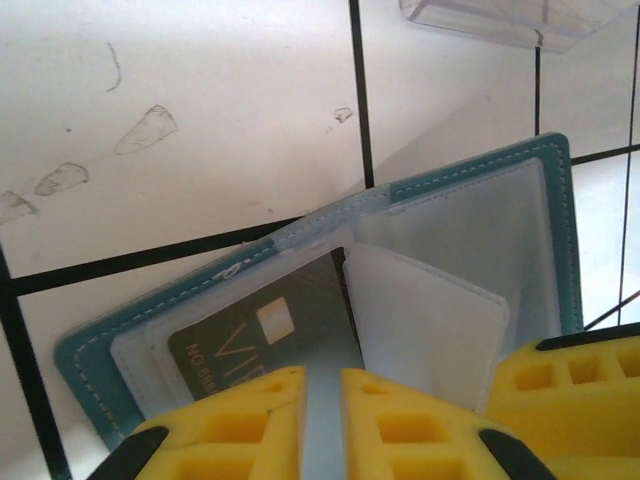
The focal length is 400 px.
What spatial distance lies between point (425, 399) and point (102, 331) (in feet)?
0.241

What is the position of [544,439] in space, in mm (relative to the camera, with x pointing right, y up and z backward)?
(56, -48, -96)

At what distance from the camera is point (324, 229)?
0.115 m

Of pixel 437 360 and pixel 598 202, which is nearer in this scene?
pixel 437 360

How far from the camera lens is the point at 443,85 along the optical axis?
0.142m

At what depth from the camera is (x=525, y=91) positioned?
6.67 inches

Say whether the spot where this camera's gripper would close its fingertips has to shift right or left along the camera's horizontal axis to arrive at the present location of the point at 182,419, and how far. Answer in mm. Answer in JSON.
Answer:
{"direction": "left", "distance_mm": 24}

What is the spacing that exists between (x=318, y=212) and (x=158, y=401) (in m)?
0.066

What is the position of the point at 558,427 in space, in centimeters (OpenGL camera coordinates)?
(5.8, -4.4, -9.4)

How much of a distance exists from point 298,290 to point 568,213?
0.099 metres

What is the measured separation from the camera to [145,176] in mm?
93

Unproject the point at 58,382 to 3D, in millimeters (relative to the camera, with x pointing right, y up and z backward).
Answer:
(-59, -32, -89)

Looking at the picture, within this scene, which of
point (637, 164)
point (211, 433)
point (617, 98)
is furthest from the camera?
point (637, 164)

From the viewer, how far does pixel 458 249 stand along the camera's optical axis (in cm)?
13.5

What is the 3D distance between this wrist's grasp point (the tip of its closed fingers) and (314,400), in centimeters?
3.2

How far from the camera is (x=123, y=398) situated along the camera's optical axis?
95mm

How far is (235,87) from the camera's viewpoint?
10.2 centimetres

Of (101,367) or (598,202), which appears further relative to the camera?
(598,202)

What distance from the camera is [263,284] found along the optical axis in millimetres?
105

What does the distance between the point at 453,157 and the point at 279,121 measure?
7.4 centimetres

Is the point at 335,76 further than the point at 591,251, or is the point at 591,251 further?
the point at 591,251

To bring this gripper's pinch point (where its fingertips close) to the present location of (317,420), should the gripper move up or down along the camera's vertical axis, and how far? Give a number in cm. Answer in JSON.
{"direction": "down", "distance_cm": 2.3}

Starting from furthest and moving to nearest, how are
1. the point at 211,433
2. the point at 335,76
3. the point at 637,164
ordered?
the point at 637,164, the point at 335,76, the point at 211,433

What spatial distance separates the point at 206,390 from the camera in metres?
0.099

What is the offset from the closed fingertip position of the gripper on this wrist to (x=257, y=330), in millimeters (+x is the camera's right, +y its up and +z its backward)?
(-17, 11, -11)

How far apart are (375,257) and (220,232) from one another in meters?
0.042
